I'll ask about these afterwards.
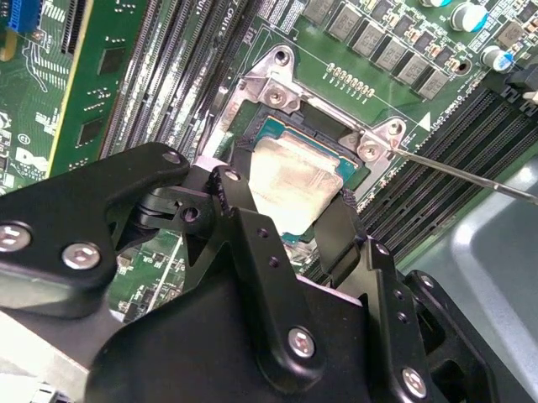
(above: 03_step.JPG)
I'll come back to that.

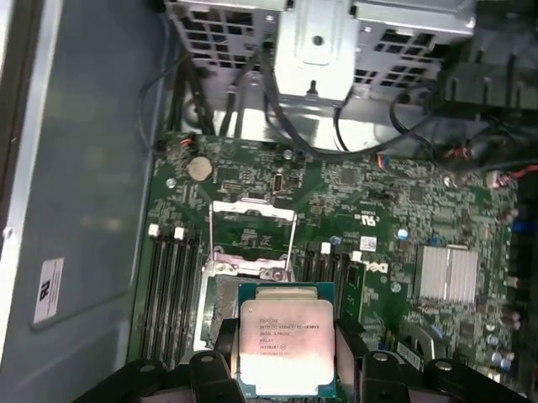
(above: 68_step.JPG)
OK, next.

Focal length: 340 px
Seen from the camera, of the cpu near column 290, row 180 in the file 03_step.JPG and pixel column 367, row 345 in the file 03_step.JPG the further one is the cpu near column 290, row 180 in the file 03_step.JPG.
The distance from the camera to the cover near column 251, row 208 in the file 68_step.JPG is 277 mm.
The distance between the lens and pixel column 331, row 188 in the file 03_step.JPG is 145 mm.
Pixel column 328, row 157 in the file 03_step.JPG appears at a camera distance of 141 mm.
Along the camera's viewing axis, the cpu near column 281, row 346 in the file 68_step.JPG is 152 mm out.
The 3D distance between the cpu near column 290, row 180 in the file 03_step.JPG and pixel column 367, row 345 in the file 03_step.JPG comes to 79 mm.
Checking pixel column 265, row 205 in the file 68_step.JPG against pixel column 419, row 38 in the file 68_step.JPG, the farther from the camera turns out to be pixel column 265, row 205 in the file 68_step.JPG.
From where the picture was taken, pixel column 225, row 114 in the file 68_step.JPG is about 296 mm away.
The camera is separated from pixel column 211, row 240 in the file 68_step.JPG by 270 mm.
